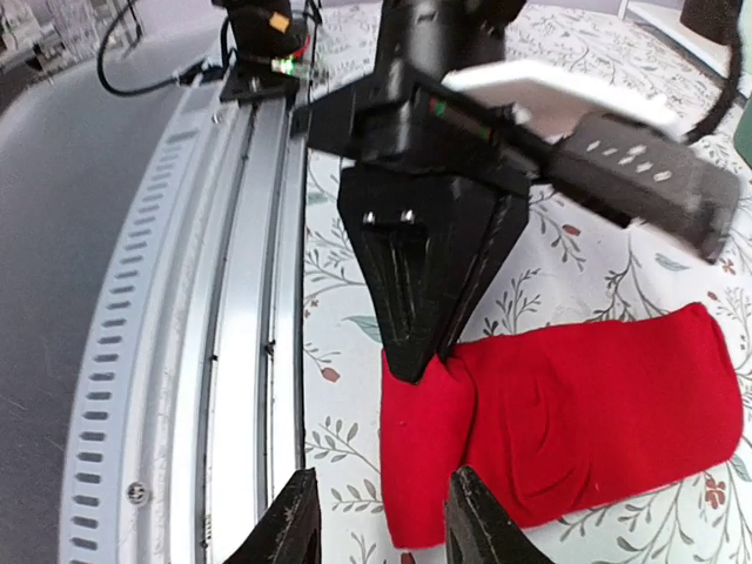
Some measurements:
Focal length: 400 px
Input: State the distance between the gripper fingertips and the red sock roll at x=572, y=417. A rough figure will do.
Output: around 97 mm
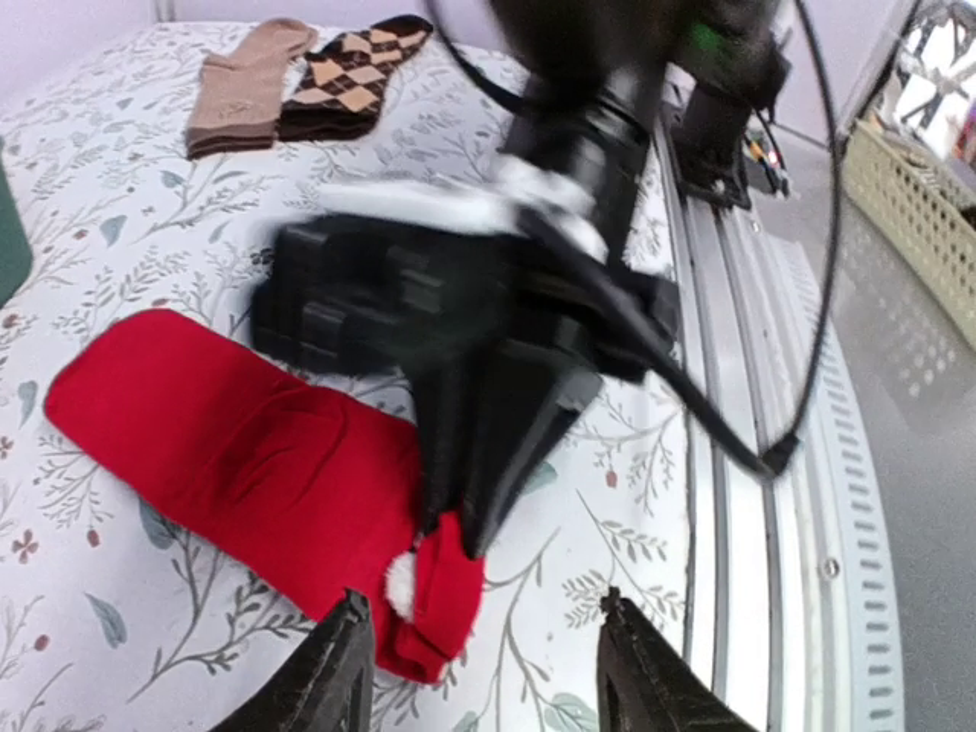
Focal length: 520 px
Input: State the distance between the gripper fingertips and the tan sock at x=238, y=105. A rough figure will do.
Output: around 430 mm
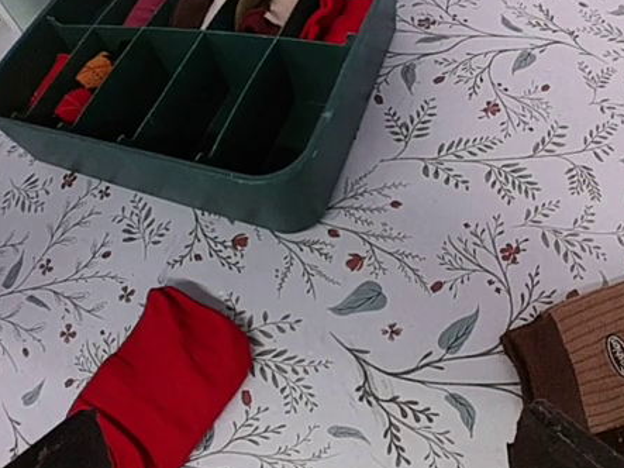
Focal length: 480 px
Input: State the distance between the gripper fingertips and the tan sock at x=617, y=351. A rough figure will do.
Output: around 222 mm
